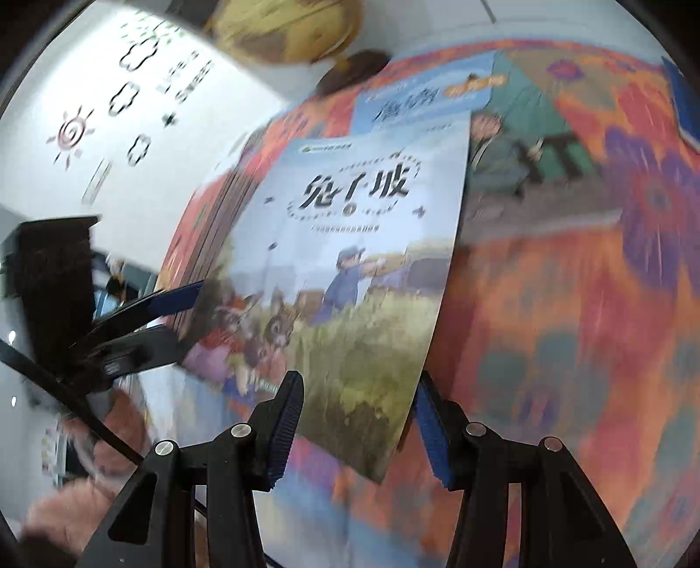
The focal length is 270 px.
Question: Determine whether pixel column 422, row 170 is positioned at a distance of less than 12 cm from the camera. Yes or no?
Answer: No.

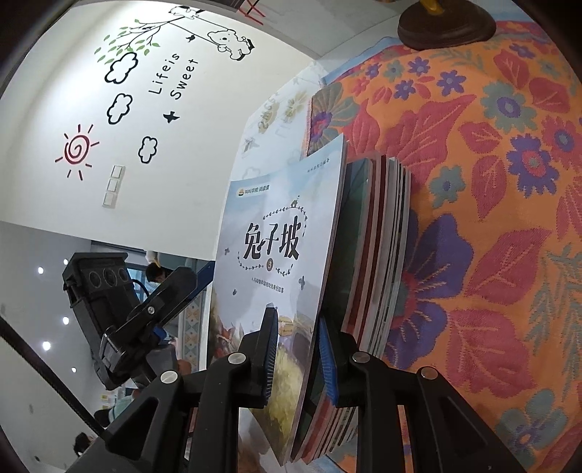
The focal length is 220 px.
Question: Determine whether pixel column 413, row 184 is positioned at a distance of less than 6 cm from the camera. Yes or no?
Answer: No.

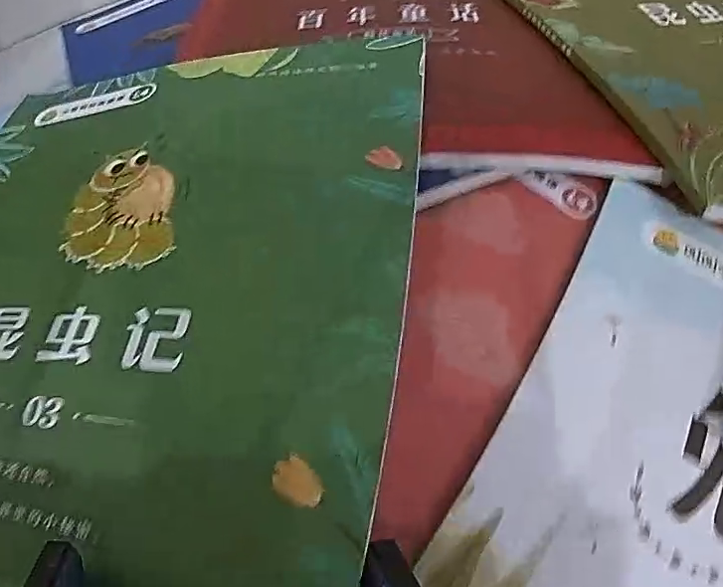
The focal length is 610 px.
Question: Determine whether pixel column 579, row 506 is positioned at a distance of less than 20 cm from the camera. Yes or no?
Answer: Yes.

